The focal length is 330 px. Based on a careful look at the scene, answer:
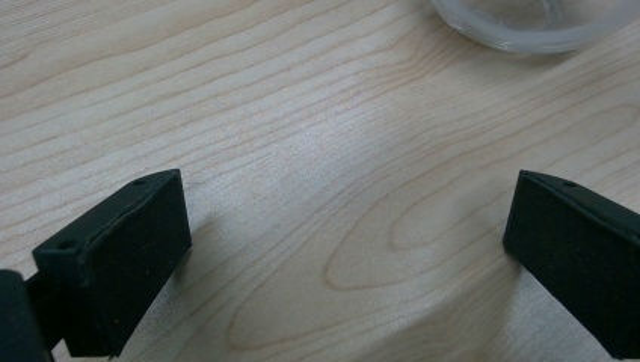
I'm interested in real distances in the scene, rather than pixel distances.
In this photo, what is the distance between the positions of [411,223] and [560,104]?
0.240ft

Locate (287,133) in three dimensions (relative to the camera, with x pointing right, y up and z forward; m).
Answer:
(-0.011, 0.016, 0.111)

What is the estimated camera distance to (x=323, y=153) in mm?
108

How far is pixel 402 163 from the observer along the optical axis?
0.349 feet

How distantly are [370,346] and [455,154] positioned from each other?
2.55 inches

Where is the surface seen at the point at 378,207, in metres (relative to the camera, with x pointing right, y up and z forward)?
(0.018, -0.008, 0.101)

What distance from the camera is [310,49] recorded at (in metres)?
0.127

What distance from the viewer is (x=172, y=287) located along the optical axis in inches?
3.60

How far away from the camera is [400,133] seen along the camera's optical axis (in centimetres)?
11.1

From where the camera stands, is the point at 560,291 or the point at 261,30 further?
the point at 261,30

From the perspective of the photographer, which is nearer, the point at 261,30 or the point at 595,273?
the point at 595,273

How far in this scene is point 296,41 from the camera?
0.421ft

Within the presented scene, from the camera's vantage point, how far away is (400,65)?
0.123m

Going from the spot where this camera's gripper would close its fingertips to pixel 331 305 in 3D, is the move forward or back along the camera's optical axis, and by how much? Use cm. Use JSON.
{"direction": "back", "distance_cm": 2.2}

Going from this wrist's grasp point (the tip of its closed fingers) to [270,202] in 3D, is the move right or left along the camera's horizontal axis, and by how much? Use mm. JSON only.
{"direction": "left", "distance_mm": 25}

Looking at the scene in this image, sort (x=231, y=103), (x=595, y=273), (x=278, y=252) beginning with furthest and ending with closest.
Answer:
(x=231, y=103), (x=278, y=252), (x=595, y=273)

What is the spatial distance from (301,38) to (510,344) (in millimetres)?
123

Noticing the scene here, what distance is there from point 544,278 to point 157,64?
0.460 feet

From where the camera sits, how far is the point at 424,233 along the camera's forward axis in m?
0.097

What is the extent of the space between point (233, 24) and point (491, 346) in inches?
5.57

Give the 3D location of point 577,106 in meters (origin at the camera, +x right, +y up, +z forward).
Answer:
(0.091, 0.027, 0.116)

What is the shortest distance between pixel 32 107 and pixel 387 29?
0.441 feet

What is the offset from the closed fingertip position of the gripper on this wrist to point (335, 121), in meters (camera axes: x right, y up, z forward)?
(-0.004, 0.023, 0.002)

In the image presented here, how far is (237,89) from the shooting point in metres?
0.118

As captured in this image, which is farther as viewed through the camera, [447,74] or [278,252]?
[447,74]

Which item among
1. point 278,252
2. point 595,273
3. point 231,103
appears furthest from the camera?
point 231,103

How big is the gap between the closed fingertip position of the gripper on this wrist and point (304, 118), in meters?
0.028
